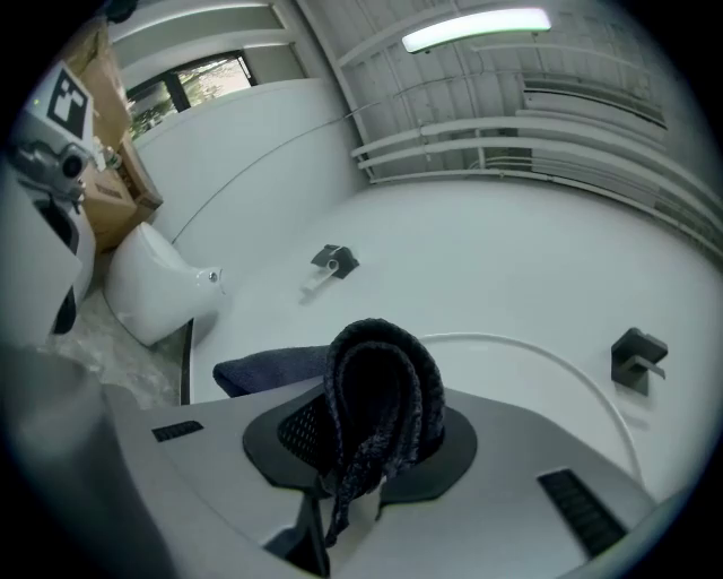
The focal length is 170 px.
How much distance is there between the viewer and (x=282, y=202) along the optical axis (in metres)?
1.450

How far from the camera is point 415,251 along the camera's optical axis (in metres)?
0.713

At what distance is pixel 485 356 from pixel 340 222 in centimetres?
130.9

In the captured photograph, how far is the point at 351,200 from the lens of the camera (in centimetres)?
179.2

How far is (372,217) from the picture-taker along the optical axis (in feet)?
3.845

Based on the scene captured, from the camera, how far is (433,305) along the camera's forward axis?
48.9 centimetres

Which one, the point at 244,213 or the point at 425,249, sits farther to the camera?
the point at 244,213

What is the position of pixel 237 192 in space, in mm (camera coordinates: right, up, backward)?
(-1064, 833, -1151)

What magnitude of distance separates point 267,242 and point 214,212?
0.538 m

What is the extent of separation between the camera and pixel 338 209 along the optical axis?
1.674m

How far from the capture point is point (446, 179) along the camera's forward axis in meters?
1.396

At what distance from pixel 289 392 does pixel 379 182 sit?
7.838 ft

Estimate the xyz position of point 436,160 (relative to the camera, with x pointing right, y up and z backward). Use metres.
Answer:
(0.837, 1.471, -1.564)

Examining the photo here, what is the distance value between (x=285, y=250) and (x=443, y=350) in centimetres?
134.3

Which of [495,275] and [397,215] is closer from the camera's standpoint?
[495,275]

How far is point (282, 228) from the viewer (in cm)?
151.5

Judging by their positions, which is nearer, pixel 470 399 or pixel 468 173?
pixel 470 399
